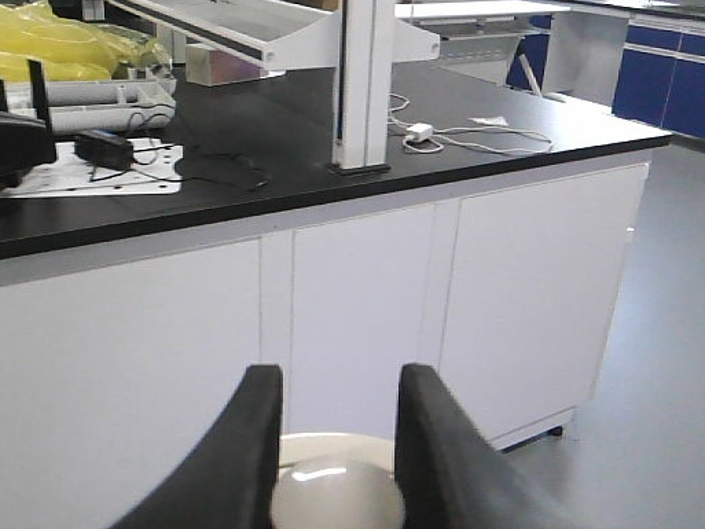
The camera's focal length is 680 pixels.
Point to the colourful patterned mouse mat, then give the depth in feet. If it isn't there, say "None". None
